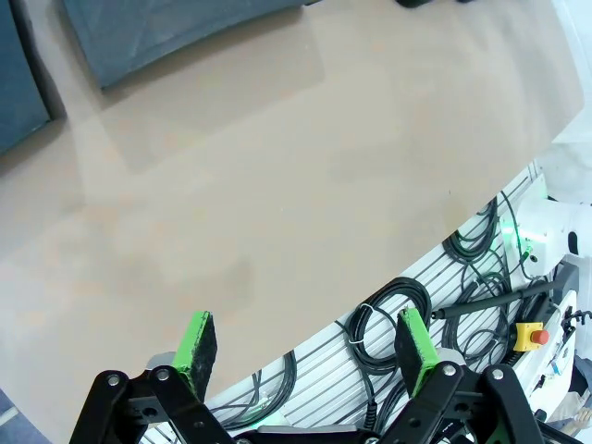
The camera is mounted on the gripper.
**For this image, determine the depth of the surface at 403,199.
(a) 21.8 centimeters
(b) 37.5 centimeters
(c) 64.3 centimeters**
b

**checking depth order, the stand at 176,32 or the surface at 419,219 nearer the camera?
(a) the stand at 176,32
(b) the surface at 419,219**
a

**Depth of the surface at 150,174 from the viewer?
(a) 47.8 centimeters
(b) 27.9 centimeters**
b

